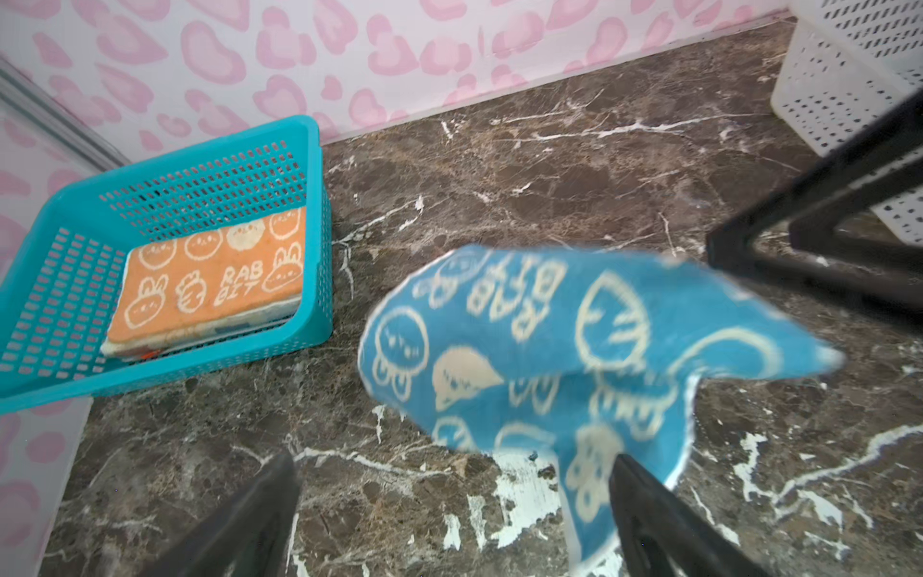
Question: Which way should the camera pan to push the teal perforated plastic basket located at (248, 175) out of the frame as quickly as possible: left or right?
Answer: right

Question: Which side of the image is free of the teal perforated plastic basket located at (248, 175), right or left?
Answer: right

